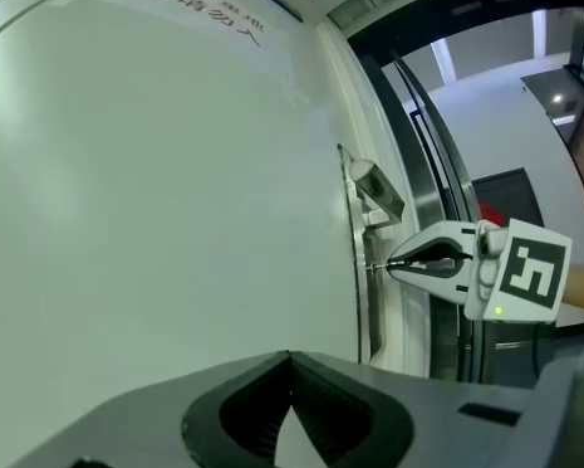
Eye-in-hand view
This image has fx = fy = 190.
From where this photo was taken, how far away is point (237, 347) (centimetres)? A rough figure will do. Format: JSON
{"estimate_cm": 11}
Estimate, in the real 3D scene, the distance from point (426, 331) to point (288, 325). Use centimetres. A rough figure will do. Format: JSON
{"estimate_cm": 30}
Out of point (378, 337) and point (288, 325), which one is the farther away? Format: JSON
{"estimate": "point (378, 337)"}
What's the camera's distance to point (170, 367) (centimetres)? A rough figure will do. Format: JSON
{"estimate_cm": 7}
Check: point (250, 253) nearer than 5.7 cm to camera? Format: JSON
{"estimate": false}
